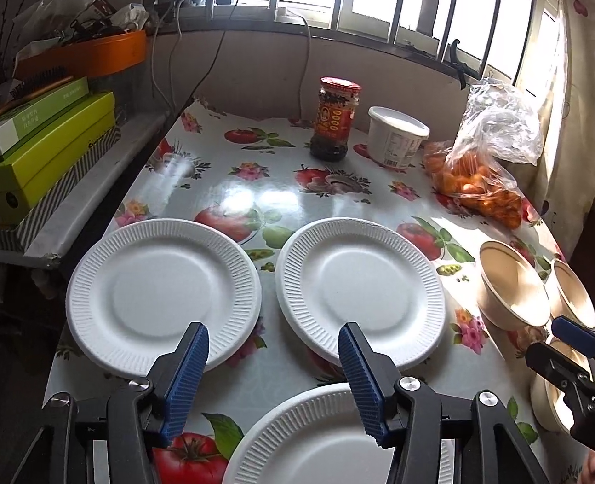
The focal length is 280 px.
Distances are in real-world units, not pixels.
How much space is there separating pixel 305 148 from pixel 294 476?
0.471 metres

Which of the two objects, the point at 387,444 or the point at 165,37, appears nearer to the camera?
the point at 387,444

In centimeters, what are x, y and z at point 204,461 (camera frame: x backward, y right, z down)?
(-14.2, -6.0, 14.9)

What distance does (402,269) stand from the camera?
29.8 cm

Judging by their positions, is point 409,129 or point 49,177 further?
point 409,129

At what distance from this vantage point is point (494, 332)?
259 millimetres

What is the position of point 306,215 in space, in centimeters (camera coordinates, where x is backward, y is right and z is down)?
(-34.3, 1.1, -3.2)

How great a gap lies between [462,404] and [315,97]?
2.152 ft

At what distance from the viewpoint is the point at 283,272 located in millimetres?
251

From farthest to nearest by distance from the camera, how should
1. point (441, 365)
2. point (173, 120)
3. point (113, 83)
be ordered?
point (173, 120), point (113, 83), point (441, 365)

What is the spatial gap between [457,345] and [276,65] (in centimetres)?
61.5

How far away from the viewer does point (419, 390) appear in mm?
70

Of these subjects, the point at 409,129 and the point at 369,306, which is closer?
the point at 369,306

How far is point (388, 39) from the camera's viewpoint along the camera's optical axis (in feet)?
1.717

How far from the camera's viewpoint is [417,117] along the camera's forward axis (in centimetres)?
63.3

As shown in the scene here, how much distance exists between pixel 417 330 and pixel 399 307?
33 millimetres

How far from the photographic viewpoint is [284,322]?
0.774ft

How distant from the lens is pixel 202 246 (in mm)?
272

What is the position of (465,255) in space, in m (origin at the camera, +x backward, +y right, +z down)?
(-0.346, 0.235, 0.015)

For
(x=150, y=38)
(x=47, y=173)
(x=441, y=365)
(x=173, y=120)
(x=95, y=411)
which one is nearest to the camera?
(x=95, y=411)

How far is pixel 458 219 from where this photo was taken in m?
0.410

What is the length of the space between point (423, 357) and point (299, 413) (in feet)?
0.383

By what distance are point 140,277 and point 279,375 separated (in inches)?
5.96
